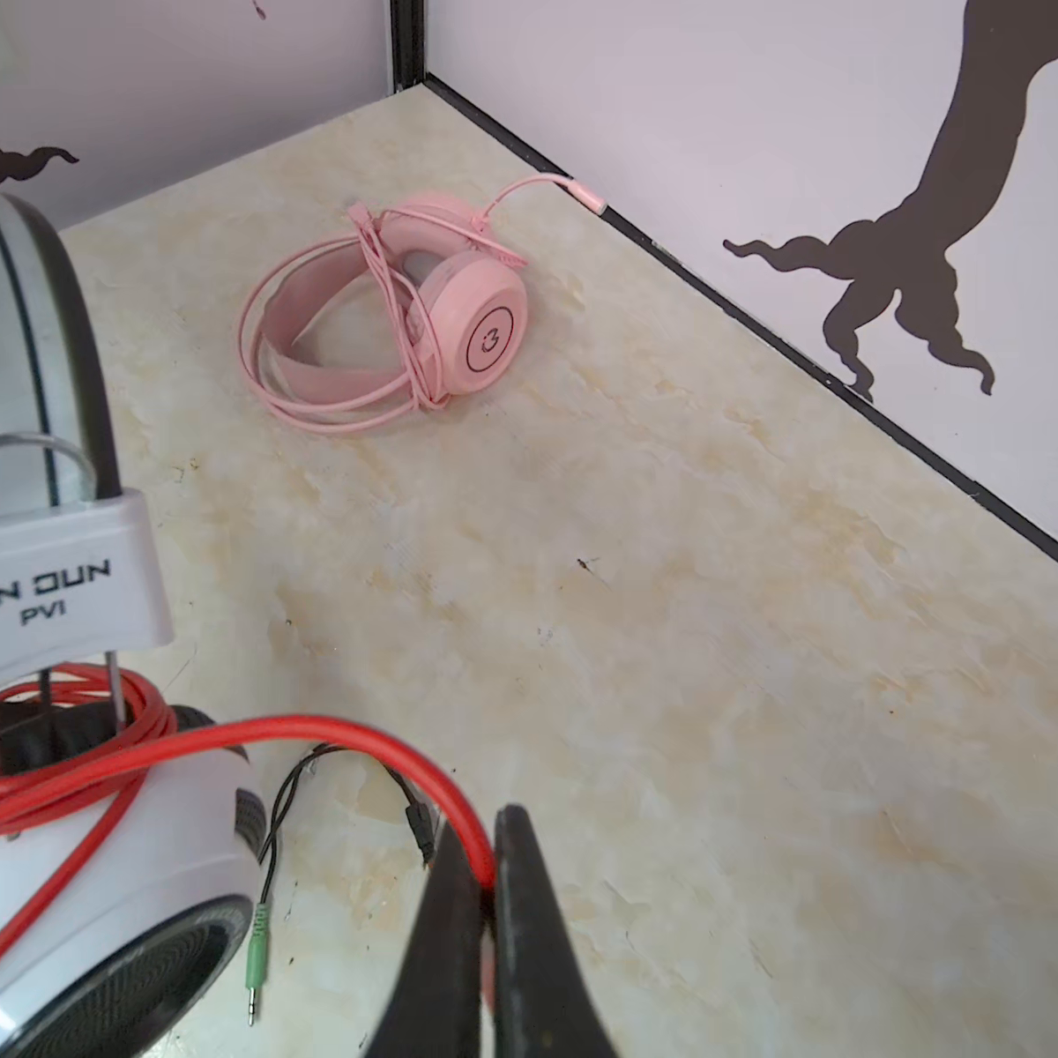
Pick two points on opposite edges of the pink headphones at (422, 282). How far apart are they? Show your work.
True span ~ 14.5 cm
Opposite edges: (399, 205), (455, 392)
Span in the image = sqrt((455 - 399)**2 + (392 - 205)**2) = 195 px
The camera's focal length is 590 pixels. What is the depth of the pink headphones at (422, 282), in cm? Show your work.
Distance = focal length * true span / span in the image = 590 * 14.5 / 195 = 43.9 cm
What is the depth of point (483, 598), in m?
0.412
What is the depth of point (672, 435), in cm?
49.3
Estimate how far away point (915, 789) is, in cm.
37.5
